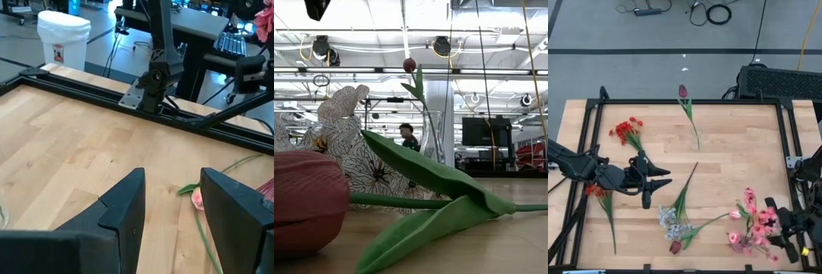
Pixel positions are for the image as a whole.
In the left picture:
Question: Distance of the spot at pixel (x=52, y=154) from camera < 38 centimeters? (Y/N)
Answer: N

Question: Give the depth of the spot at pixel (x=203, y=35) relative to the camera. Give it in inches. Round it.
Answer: About 42 inches from the camera.

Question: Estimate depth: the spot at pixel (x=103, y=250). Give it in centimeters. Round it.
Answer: The spot at pixel (x=103, y=250) sits about 5 centimeters away.

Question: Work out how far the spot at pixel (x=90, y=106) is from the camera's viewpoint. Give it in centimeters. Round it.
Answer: Somewhere near 69 centimeters.

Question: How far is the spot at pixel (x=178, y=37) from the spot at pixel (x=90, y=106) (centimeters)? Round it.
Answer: They're about 63 centimeters apart.

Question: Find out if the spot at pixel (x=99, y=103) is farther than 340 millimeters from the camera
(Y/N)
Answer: Y

